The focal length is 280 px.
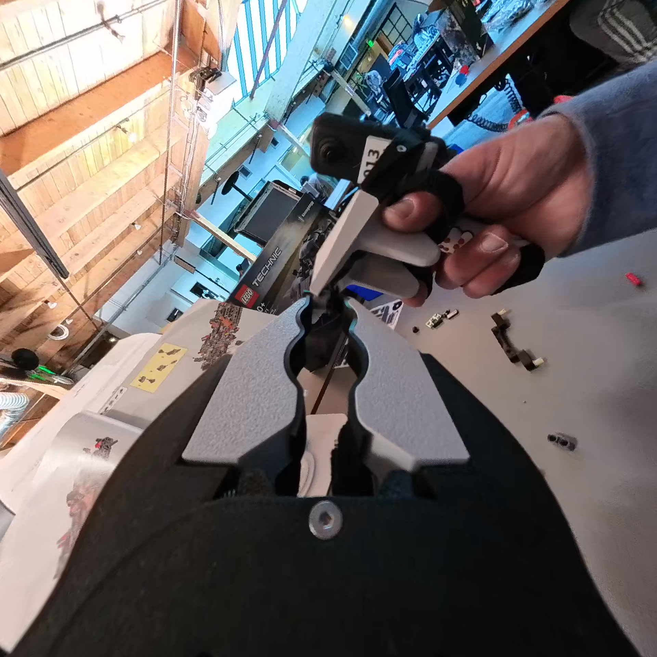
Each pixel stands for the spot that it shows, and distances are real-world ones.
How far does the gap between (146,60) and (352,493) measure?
534.5cm

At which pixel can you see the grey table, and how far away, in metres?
[602, 506], 0.182 metres

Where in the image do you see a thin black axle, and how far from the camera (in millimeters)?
(325, 384), 589 millimeters

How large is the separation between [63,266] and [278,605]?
216.36 inches

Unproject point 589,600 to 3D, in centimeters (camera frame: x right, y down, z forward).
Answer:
(4.1, 4.3, 4.3)

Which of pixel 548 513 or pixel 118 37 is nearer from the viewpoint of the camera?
pixel 548 513

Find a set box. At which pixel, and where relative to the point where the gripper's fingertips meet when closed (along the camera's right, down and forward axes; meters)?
(277,263), offset (-0.117, -0.133, 0.476)

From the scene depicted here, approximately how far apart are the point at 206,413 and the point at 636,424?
0.278 meters

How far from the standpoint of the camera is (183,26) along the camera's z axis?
3.657 metres

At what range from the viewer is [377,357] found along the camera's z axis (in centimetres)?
9.3

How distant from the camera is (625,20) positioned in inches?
45.89

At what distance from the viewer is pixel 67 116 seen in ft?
9.636

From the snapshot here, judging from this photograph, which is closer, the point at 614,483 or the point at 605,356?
the point at 614,483

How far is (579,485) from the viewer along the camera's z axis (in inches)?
7.74

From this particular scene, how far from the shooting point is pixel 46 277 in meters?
4.442

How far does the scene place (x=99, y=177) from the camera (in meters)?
4.066

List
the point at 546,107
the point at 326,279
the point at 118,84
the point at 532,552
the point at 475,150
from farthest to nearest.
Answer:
1. the point at 118,84
2. the point at 546,107
3. the point at 475,150
4. the point at 326,279
5. the point at 532,552

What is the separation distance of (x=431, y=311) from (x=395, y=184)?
32.3 cm

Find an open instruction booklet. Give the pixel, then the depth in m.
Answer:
[160,370], 0.440 m

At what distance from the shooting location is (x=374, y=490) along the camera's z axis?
415 millimetres

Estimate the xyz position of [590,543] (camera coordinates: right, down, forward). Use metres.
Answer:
(0.169, 0.138, 0.177)
